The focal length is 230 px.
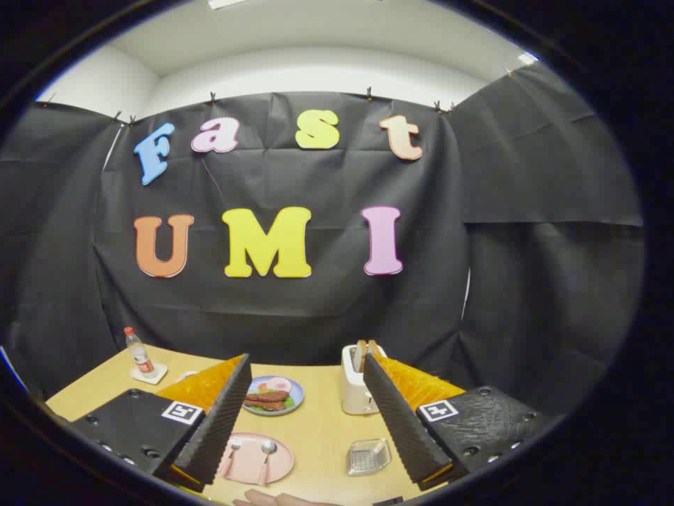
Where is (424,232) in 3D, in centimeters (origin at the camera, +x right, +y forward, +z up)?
(37.8, 92.2, 10.3)

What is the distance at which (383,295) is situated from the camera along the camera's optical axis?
2.953 feet

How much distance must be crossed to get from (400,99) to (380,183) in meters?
0.609

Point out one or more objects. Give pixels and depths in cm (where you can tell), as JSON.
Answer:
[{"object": "shallow wire cutlery holder", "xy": [368, 457]}, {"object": "pale wooden table", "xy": [317, 421], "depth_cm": 44.0}, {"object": "white toaster", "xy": [354, 393], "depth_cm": 44.7}, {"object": "clear plastic bottle", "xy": [140, 351]}, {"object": "round pink plate", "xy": [248, 464]}]

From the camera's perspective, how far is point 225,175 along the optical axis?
796mm

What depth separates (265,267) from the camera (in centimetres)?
83.0

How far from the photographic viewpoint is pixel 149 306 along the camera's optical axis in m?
0.730

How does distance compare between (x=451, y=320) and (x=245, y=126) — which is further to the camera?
(x=451, y=320)

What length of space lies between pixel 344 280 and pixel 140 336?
3.433 ft

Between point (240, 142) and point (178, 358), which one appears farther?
point (240, 142)

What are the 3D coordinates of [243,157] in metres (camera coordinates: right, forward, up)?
(-0.375, 0.807, 0.461)

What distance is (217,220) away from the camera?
79.9 cm

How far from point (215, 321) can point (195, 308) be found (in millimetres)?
109

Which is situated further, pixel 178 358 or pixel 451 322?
pixel 451 322

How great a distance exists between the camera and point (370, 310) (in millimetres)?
889

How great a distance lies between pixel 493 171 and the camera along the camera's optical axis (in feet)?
2.289

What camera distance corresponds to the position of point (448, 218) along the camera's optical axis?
903 mm

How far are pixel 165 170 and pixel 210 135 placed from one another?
0.928 feet
